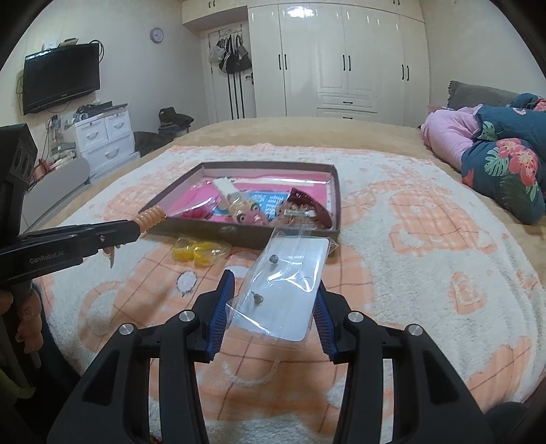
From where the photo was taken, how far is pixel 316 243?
12.4 cm

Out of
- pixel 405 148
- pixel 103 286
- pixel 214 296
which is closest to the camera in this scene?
pixel 214 296

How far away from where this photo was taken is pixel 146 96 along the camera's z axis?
1.738 m

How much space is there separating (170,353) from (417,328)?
9.0cm

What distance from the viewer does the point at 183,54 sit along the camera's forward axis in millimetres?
2083

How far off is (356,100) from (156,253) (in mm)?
2785

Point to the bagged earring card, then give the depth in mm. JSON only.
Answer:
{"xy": [285, 287], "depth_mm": 105}

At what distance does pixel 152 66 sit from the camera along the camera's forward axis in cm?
164.9

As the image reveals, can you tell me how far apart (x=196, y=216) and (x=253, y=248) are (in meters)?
0.123

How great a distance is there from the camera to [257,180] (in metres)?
0.438

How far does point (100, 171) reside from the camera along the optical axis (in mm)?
1122

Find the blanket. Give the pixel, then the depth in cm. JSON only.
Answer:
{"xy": [426, 273], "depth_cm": 19.6}

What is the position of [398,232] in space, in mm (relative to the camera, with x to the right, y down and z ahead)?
(185, 11, 266)

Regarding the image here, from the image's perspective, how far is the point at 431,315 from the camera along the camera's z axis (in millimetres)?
150

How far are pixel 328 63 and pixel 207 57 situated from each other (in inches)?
78.60

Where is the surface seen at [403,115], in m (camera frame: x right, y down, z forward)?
(1.743, -1.434, 2.079)

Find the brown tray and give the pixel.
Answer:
(336,194)

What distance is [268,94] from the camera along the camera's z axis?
2.354m

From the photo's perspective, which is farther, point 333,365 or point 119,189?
point 119,189

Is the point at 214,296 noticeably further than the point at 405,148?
No
